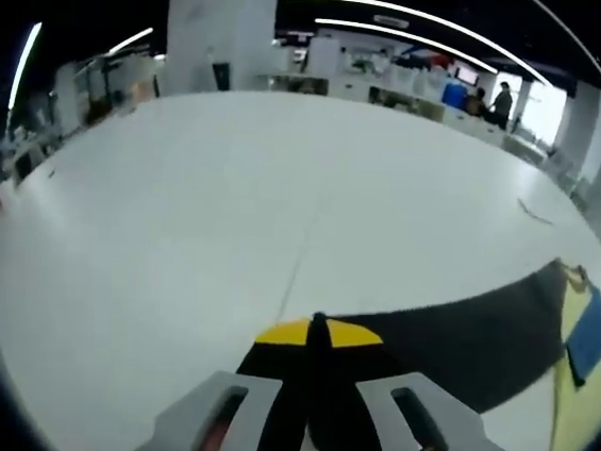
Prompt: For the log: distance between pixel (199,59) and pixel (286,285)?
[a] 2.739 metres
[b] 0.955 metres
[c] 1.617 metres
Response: [a]

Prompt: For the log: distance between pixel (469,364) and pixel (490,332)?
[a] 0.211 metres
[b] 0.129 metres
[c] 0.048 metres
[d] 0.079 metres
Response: [c]

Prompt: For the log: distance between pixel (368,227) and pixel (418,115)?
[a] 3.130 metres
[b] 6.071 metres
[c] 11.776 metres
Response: [a]

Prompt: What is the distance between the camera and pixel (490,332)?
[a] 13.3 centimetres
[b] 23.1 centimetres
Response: [a]

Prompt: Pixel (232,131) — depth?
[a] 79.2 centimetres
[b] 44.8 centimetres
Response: [b]

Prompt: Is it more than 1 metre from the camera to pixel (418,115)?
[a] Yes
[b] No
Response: [a]

